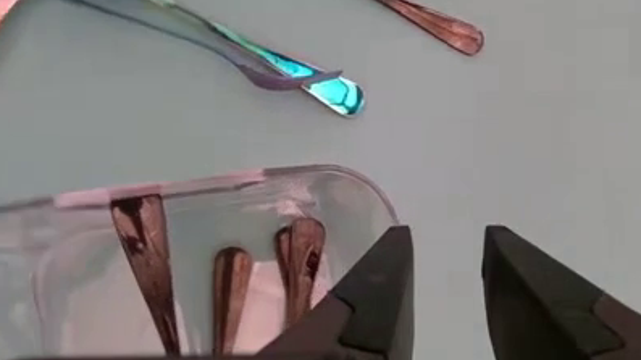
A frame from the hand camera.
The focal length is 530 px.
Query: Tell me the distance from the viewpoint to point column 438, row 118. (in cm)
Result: About 32.3cm.
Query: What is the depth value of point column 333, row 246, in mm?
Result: The camera is 308mm from point column 333, row 246.
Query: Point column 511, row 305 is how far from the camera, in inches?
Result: Somewhere near 3.2in.
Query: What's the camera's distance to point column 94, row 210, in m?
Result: It's about 0.286m away.
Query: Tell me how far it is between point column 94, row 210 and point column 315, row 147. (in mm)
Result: About 119mm.
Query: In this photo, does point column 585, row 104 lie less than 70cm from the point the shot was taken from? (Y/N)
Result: Y
